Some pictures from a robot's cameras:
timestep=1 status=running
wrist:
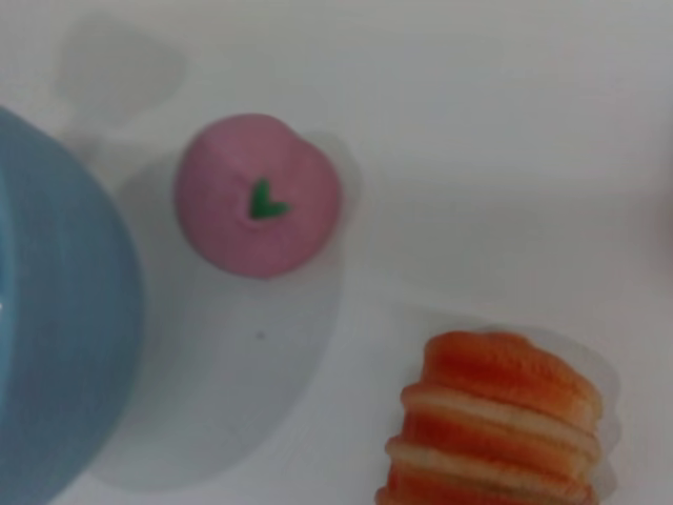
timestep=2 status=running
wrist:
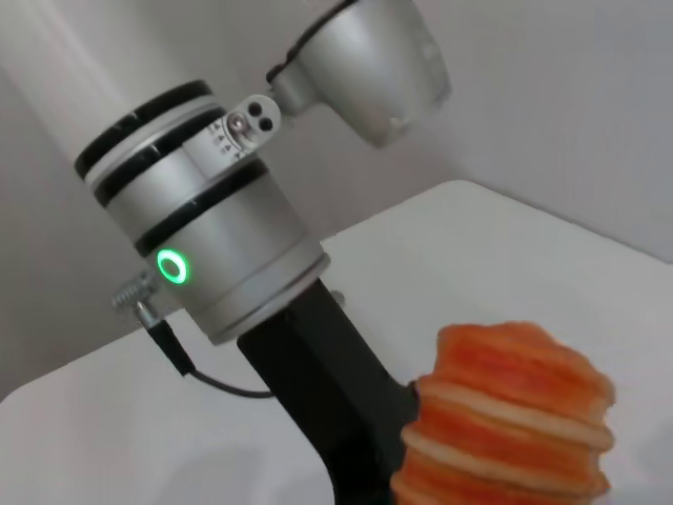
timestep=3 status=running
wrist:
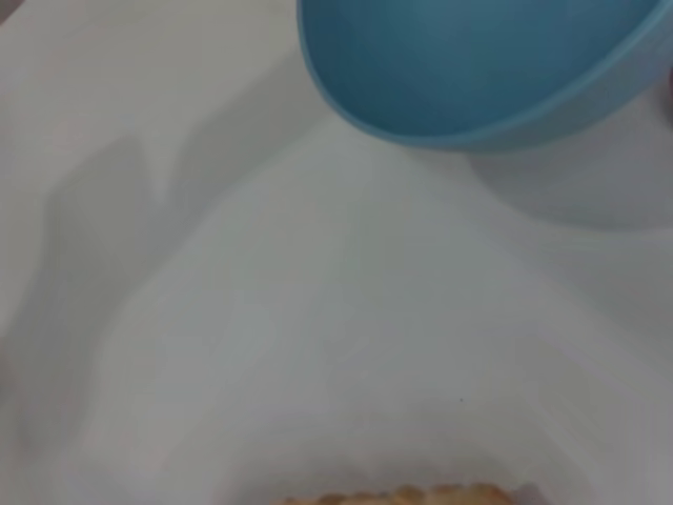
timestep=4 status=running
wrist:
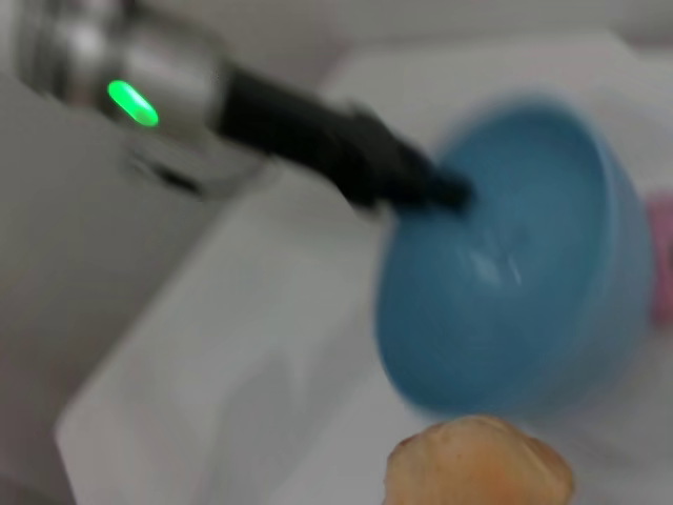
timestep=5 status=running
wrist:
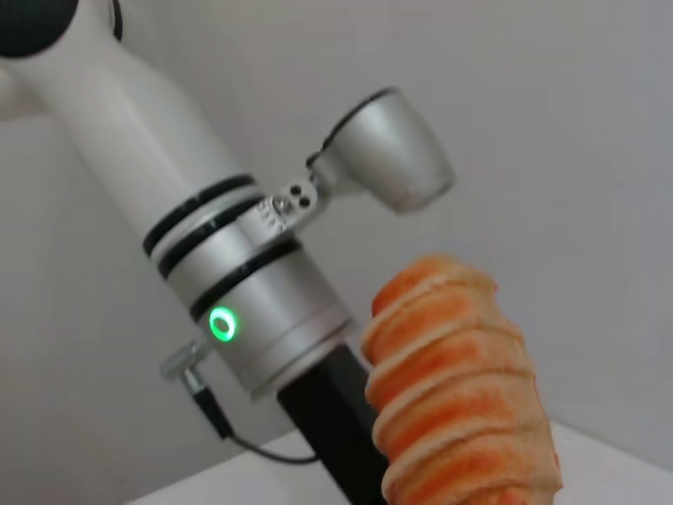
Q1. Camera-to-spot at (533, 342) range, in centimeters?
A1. 61.9

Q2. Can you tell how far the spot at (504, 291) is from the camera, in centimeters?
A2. 62.6

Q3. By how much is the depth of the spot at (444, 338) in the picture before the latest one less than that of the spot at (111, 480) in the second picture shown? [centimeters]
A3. 12.4

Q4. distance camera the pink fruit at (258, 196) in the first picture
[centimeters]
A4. 23.0

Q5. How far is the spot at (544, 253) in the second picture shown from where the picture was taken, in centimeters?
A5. 58.9

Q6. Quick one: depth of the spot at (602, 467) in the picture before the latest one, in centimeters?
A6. 33.8

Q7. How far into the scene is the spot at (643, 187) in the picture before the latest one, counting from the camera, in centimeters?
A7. 41.3

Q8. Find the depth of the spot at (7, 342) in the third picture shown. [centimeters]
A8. 38.5

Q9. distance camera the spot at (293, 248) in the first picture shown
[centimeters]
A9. 24.3

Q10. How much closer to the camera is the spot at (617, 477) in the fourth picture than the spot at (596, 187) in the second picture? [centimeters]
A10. 23.6

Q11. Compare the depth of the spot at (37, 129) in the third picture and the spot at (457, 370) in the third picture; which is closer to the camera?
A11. spot at (457, 370) in the third picture

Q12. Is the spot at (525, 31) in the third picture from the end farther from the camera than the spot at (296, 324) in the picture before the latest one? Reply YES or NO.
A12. NO

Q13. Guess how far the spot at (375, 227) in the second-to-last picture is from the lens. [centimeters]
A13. 58.0

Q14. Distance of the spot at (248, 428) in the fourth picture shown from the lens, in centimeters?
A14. 52.3

